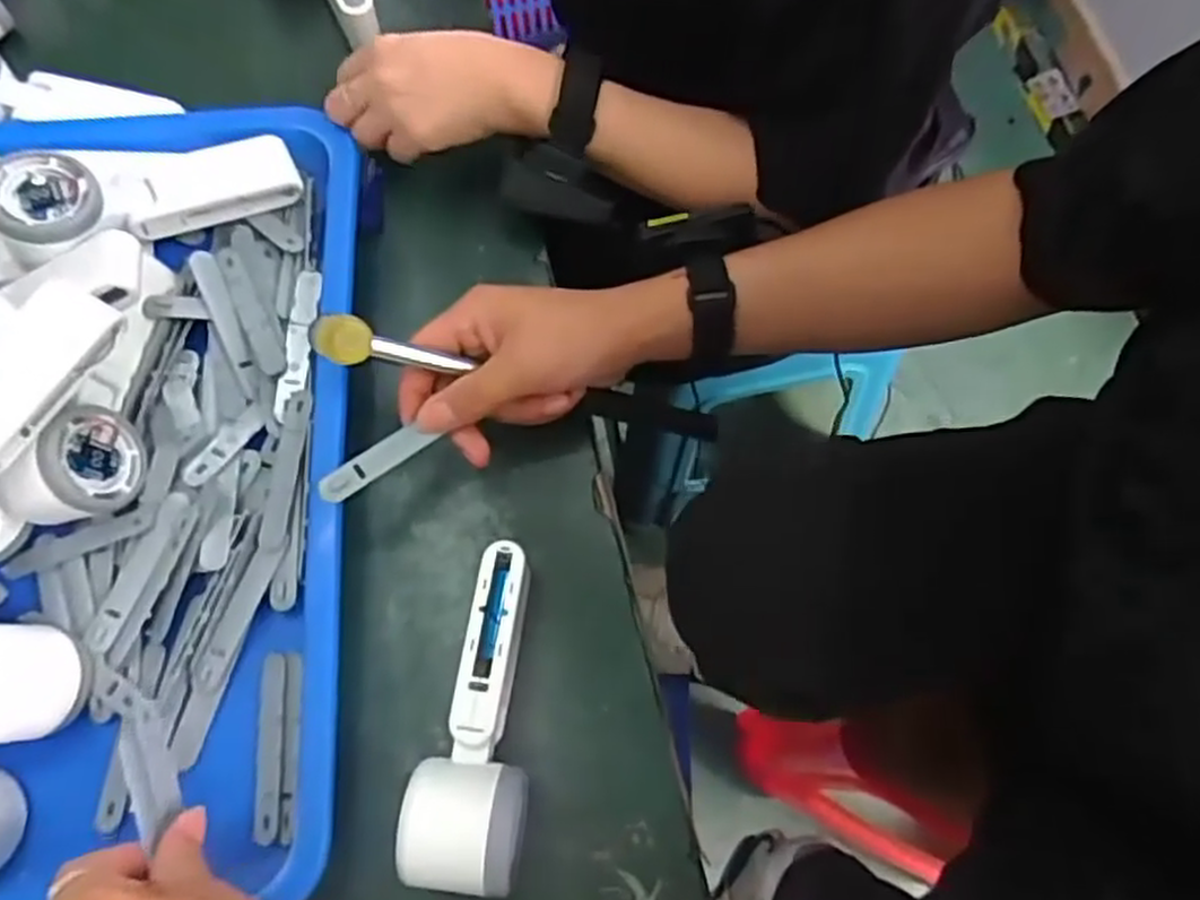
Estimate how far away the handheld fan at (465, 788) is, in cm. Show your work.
Edges: (507, 539), (449, 892)
Actual size ≈ 18.4 cm
Size in pixels = √((507 − 449)² + (892 − 539)²) = 358 px
Focal length ≈ 830 px
Depth = focal length × actual size ÷ size in pixels = 830 × 18.4 ÷ 358 = 42.7 cm
